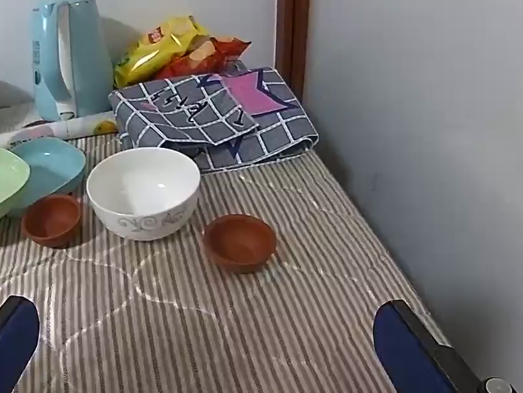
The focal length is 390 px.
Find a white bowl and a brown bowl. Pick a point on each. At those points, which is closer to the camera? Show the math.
White bowl: pixel (143, 192), depth ≈ 45.4 cm
Brown bowl: pixel (239, 244), depth ≈ 40.7 cm
Comparison: 40.7 < 45.4
Answer: brown bowl
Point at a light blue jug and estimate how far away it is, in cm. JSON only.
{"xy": [72, 64], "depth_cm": 56.9}
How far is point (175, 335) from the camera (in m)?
0.33
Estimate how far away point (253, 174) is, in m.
0.52
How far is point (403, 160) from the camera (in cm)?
52.5
